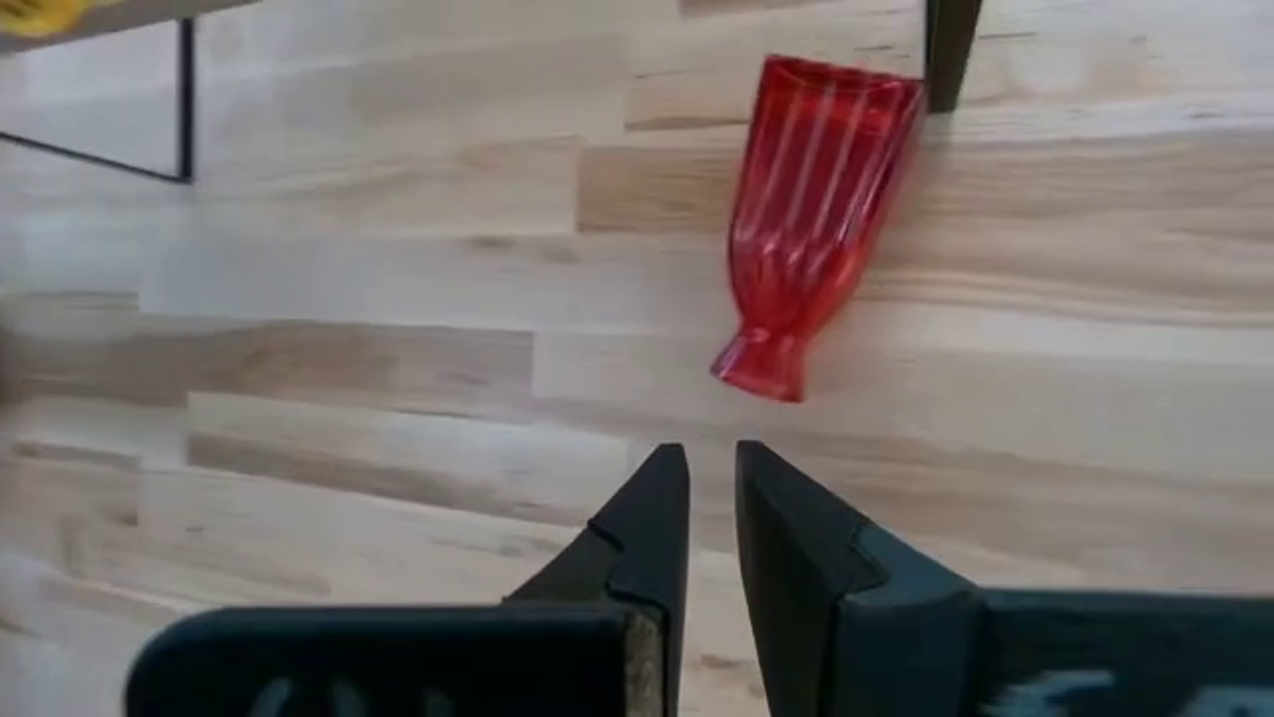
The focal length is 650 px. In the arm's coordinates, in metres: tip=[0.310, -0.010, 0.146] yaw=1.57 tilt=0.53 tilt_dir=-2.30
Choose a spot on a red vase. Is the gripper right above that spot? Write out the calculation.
Red vase: pixel (839, 116)
Where the gripper would land: (837, 401)
Gap right in the image ~ 0.007 m
Gap up in the image ~ 0.093 m
Image right, in the arm's axes = (cos(yaw), sin(yaw)) = (cos(1.57), sin(1.57)) = (0.001, 1.000)
Image up, in the arm's axes = (-sin(yaw), cos(yaw)) = (-1.000, 0.001)
Move = gap right * image right + gap up * image up = 0.007 * (0.001, 1.000) + 0.093 * (-1.000, 0.001) = (-0.093, 0.007) m
New position = tip + move = (0.310, -0.010) + (-0.093, 0.007) = (0.217, -0.003) m
Distance to move = sqrt((-0.093)**2 + 0.007**2) = 0.093 m
Lined up (within 0.02 m)? 0.093 >= 0.02, so no
